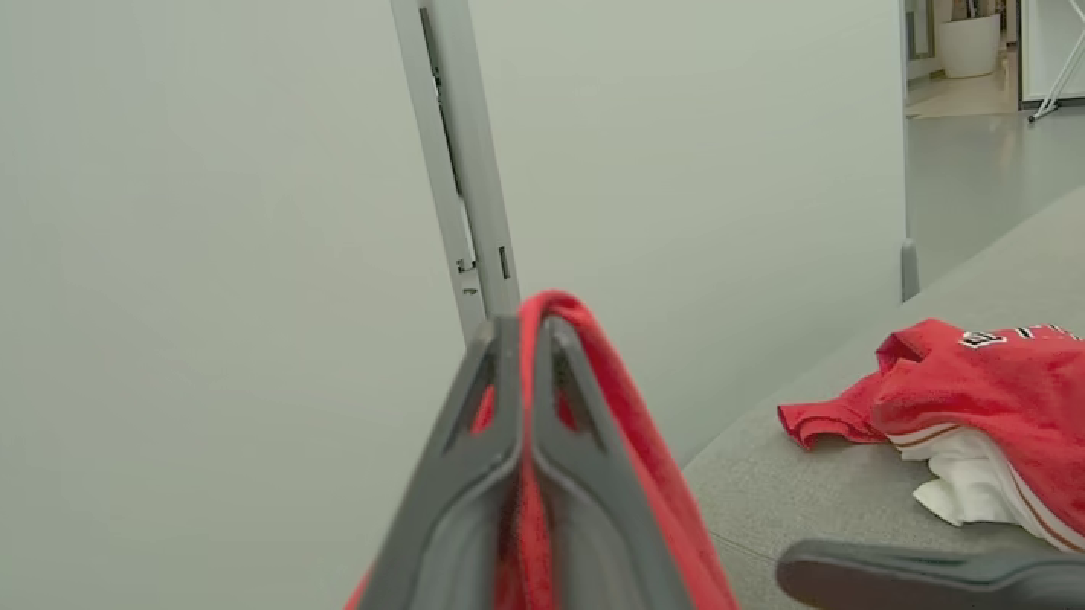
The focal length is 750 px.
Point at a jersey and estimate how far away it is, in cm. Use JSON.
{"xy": [1027, 417], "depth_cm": 42.7}
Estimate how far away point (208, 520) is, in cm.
60.2
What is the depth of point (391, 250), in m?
0.689
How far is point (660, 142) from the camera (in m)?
0.915
